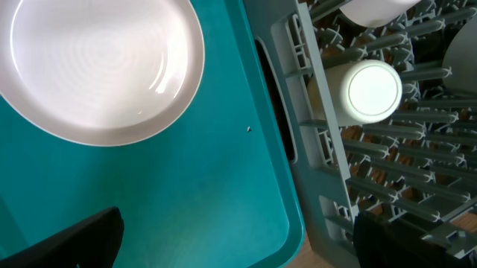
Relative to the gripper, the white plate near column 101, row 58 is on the left.
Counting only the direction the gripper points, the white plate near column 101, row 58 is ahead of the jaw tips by 17.8 cm.
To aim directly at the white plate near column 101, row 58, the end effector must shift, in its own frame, up.
